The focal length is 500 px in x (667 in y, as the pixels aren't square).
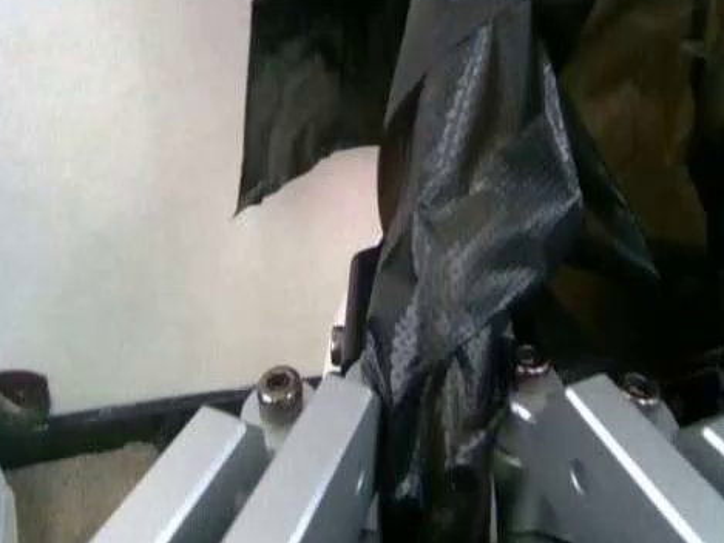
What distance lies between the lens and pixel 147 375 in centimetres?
54.5

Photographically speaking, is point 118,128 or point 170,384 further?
point 170,384

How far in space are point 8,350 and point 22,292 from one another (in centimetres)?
6.2

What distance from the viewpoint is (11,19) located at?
337 mm

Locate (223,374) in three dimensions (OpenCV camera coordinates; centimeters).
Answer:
(-15.4, 8.6, 57.1)

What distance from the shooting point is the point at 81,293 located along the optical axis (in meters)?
0.470

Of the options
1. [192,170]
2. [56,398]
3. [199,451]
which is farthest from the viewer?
[56,398]

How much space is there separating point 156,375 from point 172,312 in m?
0.075

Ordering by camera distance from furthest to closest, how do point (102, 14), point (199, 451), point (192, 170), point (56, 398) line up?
point (56, 398) > point (192, 170) > point (102, 14) > point (199, 451)

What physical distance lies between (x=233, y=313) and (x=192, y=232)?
9.0cm

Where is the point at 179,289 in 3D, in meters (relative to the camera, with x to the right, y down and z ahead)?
(-0.175, 0.013, 0.492)

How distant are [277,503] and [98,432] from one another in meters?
0.575

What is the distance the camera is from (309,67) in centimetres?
31.6

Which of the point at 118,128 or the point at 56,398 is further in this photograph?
the point at 56,398

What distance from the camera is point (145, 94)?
15.09 inches

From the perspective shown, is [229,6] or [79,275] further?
[79,275]

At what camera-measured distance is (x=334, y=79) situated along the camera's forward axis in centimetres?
33.3

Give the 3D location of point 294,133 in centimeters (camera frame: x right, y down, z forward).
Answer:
(-4.4, -6.9, 33.0)

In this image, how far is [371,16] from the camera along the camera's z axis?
0.324 m

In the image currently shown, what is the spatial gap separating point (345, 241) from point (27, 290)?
28.9cm

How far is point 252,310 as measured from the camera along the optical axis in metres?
0.528

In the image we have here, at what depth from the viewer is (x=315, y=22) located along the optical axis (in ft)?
0.989

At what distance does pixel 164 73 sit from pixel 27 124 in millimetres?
105
